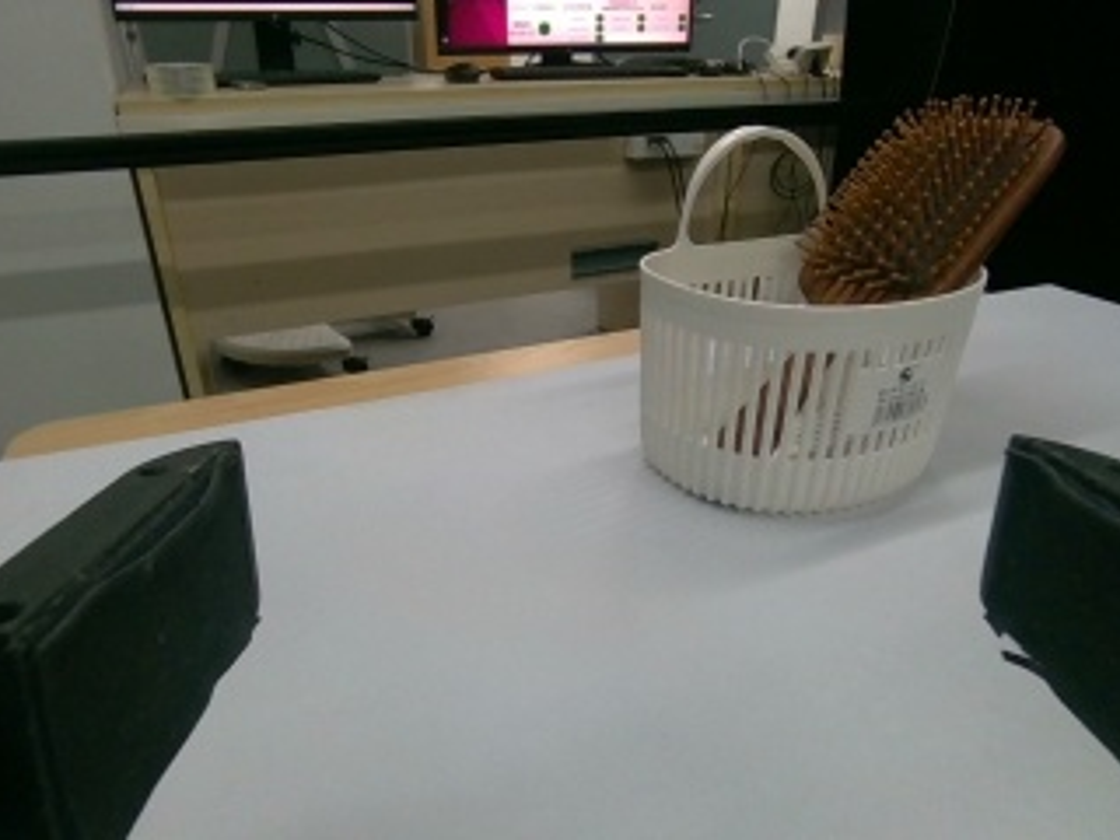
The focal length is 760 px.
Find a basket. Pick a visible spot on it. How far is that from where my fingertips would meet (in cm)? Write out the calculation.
Where the fingertips would meet: pixel (601, 470), depth ≈ 11.4 cm
Basket: pixel (771, 421), depth ≈ 32.0 cm
Forward = object depth − fingertip depth = 32.0 − 11.4 = 20.6 cm
Right of the fingertips ≈ 8.9 cm
Down from the fingertips ≈ -0.7 cm
Total distance = √(forward² + right² + down²) = √(20.6² + 8.9² + (-0.7)²) = 22.5 cm
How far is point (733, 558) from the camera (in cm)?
31.6
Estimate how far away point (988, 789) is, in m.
0.216
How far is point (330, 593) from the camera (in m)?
0.300
